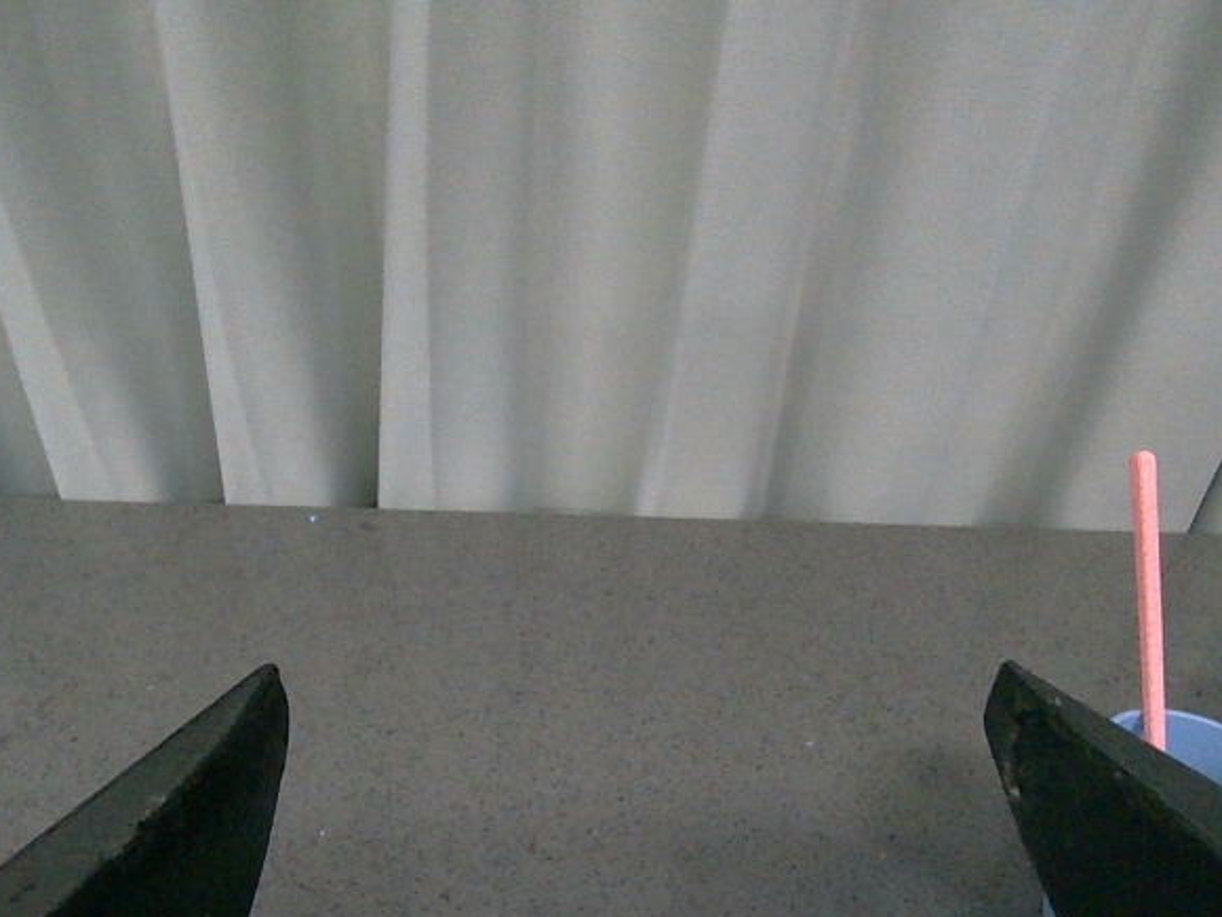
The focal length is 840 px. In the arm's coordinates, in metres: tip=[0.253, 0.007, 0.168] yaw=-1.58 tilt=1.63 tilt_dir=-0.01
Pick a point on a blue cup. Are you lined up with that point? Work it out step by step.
Blue cup: pixel (1193, 736)
Going straight down, the gripper lands: below the image
Error right in the image ~ 0.261 m
Error up in the image ~ 0.185 m
Image right, in the arm's axes = (cos(yaw), sin(yaw)) = (cos(-1.58), sin(-1.58)) = (-0.009, -1.000)
Image up, in the arm's axes = (-sin(yaw), cos(yaw)) = (1.000, -0.009)
Move = error right * image right + error up * image up = 0.261 * (-0.009, -1.000) + 0.185 * (1.000, -0.009) = (0.183, -0.263) m
Goal = tip + move = (0.253, 0.007) + (0.183, -0.263) = (0.436, -0.256) m
Distance to move = sqrt(0.183**2 + (-0.263)**2) = 0.320 m
Lined up (within 0.02 m)? 0.320 >= 0.02, so no
